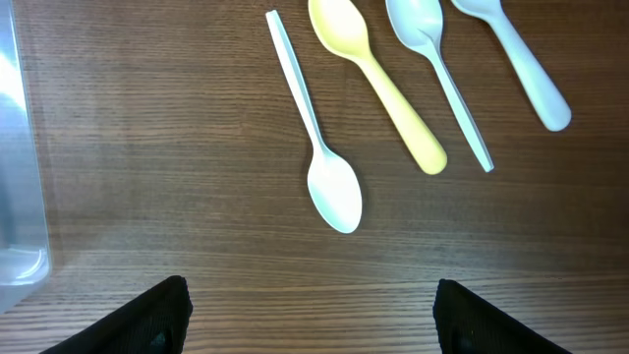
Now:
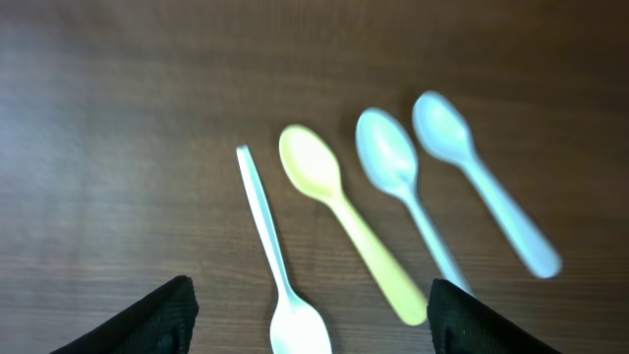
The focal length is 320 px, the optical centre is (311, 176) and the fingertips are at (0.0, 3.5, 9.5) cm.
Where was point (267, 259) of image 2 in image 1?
[301, 119]
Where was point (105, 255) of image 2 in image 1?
[154, 120]
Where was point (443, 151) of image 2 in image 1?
[470, 7]
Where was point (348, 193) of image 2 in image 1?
[375, 53]
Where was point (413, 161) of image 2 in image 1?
[439, 19]
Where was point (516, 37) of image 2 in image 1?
out of view
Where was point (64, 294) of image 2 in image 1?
[124, 156]
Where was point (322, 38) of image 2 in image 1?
out of view
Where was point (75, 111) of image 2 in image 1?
out of view
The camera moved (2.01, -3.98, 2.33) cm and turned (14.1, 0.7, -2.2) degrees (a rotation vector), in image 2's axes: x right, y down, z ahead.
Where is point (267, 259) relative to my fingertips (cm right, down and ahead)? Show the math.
In image 1: (301, 119)
Lens distortion: small
Corrected for the turn = (301, 119) rotated by (-14.1, -0.7, 2.2) degrees = (298, 198)
Parallax in y = 198 - 259 = -61 px
Pixels from centre = 198 - 176 = 22 px
Depth = (focal length · move down - pixels from centre · move ahead) / parallax = (320 · (-3.98) - 22 · 2.33) / (-61) = (-1273.6 - 51.26) / (-61) = -1324.86 / (-61) = 21.7 cm
Right of the camera = (x - centre x) · depth / focal length = (267 - 311) · 21.7 / 320 = -3.0 cm
Down from the camera = (y - centre y) · depth / focal length = (259 - 176) · 21.7 / 320 = 5.6 cm
Offset = (right, down, depth) - fingertips = (-3.0, 5.6, 21.7) - (0.0, 3.5, 9.5) = (-3.0, 2.1, 12.2) cm
Is that point where the fingertips would close? no
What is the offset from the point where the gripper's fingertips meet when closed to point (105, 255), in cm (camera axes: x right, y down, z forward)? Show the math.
In image 1: (154, 120)
Lens distortion: small
Corrected for the turn = (154, 120) rotated by (-14.1, -0.7, 2.2) degrees = (152, 193)
Parallax in y = 193 - 255 = -62 px
Pixels from centre = 193 - 176 = 17 px
Depth = (focal length · move down - pixels from centre · move ahead) / parallax = (320 · (-3.98) - 17 · 2.33) / (-62) = (-1273.6 - 39.61) / (-62) = -1313.21 / (-62) = 21.2 cm
Right of the camera = (x - centre x) · depth / focal length = (105 - 311) · 21.2 / 320 = -13.6 cm
Down from the camera = (y - centre y) · depth / focal length = (255 - 176) · 21.2 / 320 = 5.2 cm
Offset = (right, down, depth) - fingertips = (-13.6, 5.2, 21.2) - (0.0, 3.5, 9.5) = (-13.6, 1.7, 11.7) cm
Is that point where the fingertips would close? no
